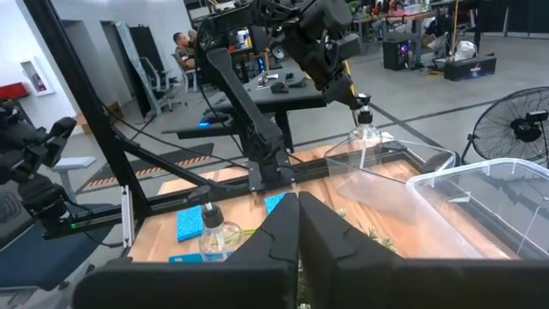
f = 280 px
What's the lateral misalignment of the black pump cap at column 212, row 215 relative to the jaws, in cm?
left: 10.0 centimetres
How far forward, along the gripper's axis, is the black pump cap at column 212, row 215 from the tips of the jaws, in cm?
26.0 centimetres
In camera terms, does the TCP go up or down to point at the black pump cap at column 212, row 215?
down
